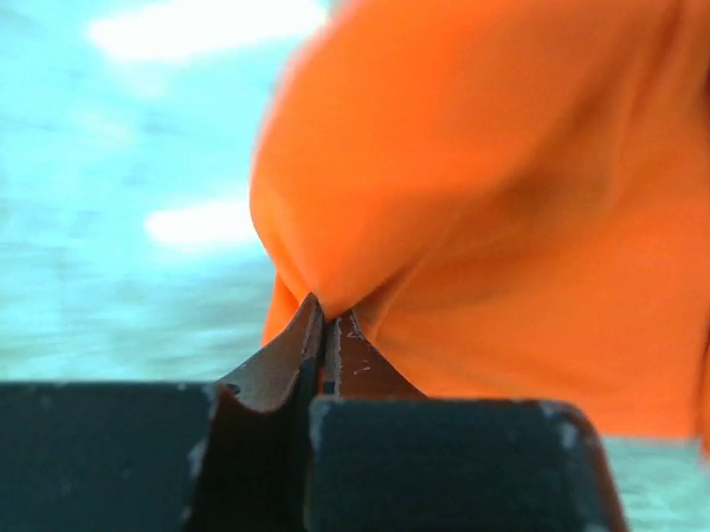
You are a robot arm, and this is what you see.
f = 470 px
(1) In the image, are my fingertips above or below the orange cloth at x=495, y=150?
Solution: Below.
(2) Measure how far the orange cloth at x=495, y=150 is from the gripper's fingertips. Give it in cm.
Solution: 7.7 centimeters.
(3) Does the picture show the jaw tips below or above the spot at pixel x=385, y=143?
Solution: Below.
